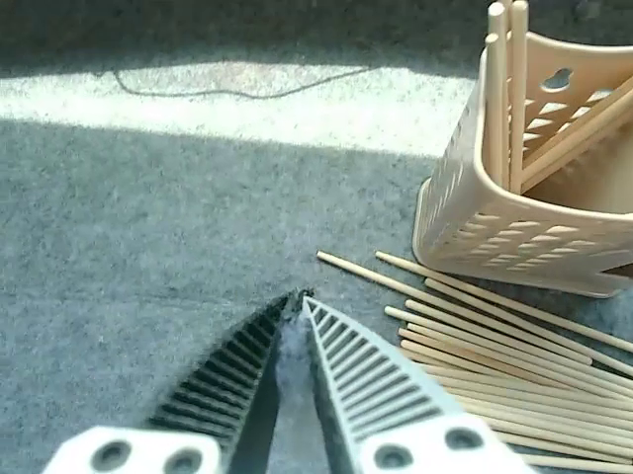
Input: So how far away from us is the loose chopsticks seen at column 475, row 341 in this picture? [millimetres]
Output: about 296 millimetres
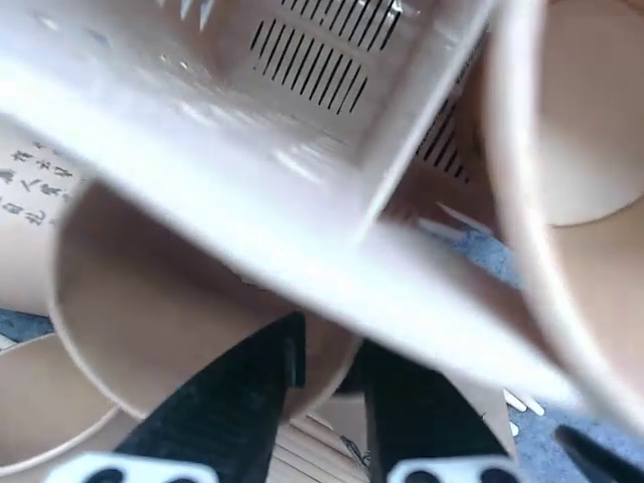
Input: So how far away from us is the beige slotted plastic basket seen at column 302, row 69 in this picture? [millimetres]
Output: about 185 millimetres
